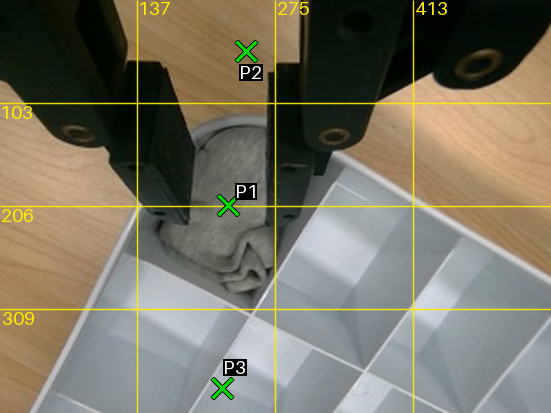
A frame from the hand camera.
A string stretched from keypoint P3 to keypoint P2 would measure 0.202 m.
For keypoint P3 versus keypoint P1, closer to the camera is keypoint P1.
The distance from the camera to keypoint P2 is 0.193 m.
